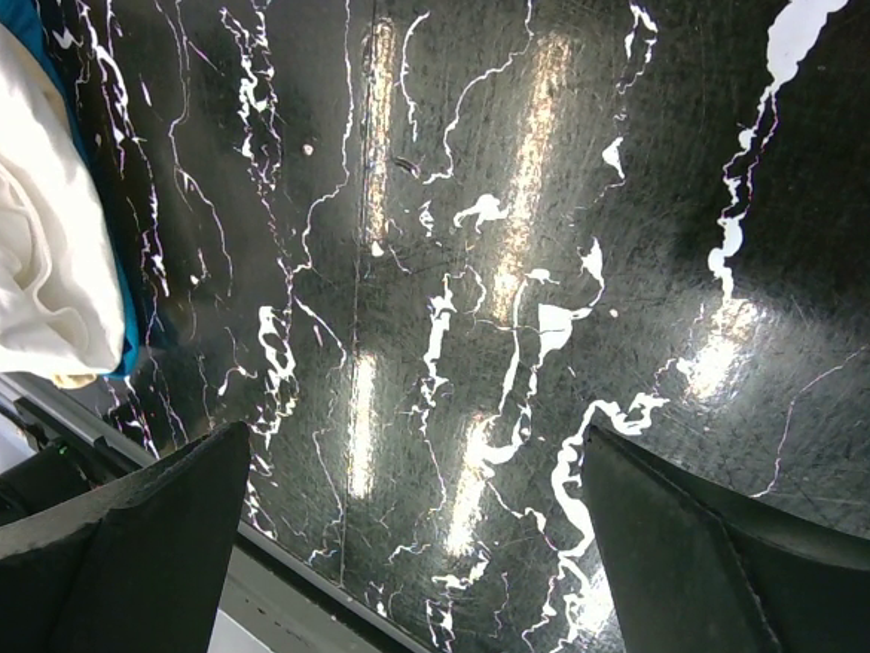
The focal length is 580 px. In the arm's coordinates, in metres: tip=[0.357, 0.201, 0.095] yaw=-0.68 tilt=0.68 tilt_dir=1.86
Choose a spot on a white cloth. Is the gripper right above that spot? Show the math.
White cloth: at (27, 278)
Going straight down, the gripper lands at: (544, 318)
Offset right in the picture ≈ -0.271 m
Offset up in the picture ≈ -0.020 m (as if seen from straight overhead; perspective puts the point's pixel above the landing spot)
Picture right, in the arm's axes = (cos(yaw), sin(yaw)) = (cos(-0.68), sin(-0.68)) = (0.778, -0.629)
Picture up, in the arm's axes = (-sin(yaw), cos(yaw)) = (0.629, 0.778)
Move = offset right × picture right + offset up × picture up = -0.271 × (0.778, -0.629) + (-0.020) × (0.629, 0.778) = (-0.223, 0.155) m
New position = tip + move = (0.357, 0.201) + (-0.223, 0.155) = (0.134, 0.356) m
Length of the move = √((-0.223)² + 0.155²) = 0.272 m
Lined up (within 0.02 m)? 0.272 ≥ 0.02, so no
